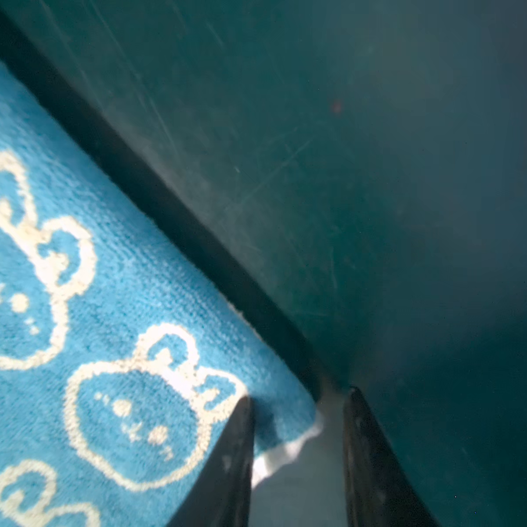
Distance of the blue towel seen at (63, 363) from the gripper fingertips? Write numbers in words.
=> seven centimetres
